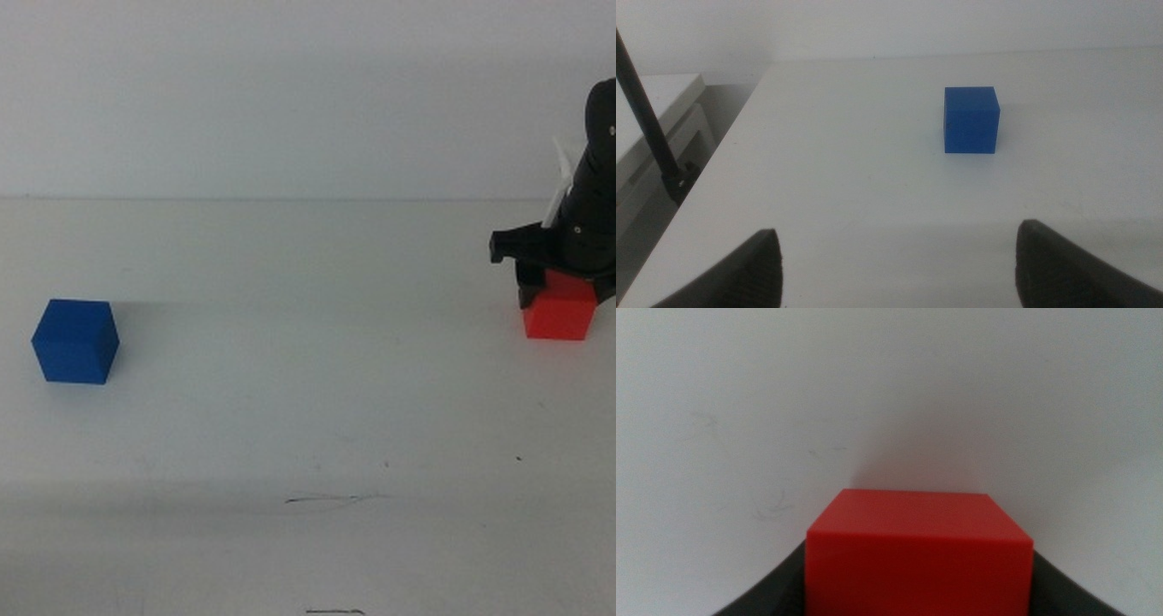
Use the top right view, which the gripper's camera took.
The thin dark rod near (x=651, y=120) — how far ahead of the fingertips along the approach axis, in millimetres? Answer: Approximately 287 millimetres.
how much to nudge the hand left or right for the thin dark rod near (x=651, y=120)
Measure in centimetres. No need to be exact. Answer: 25 centimetres left, more or less.
